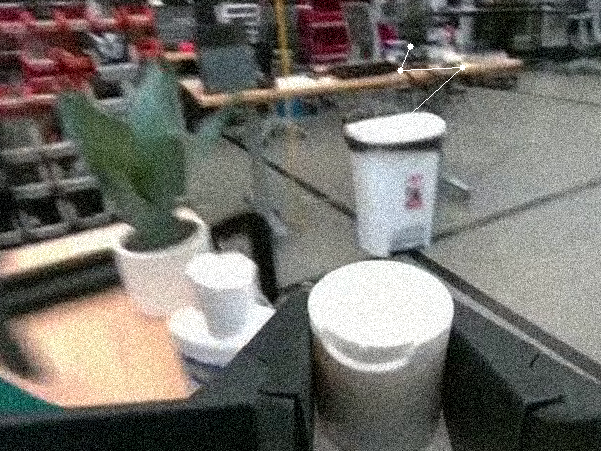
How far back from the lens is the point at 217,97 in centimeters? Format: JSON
{"estimate_cm": 212.9}
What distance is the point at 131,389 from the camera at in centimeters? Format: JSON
{"estimate_cm": 39.2}
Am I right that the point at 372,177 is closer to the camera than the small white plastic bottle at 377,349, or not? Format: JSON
{"estimate": false}
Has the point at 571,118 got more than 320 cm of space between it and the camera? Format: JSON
{"estimate": true}
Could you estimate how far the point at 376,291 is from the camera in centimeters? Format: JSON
{"estimate_cm": 8.7}
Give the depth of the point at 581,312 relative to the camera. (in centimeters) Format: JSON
{"estimate_cm": 167.7}
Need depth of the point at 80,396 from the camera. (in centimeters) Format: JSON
{"estimate_cm": 39.2}
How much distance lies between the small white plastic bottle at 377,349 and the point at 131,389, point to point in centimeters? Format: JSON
{"estimate_cm": 37.1}
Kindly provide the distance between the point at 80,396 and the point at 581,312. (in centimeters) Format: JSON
{"estimate_cm": 181.9}
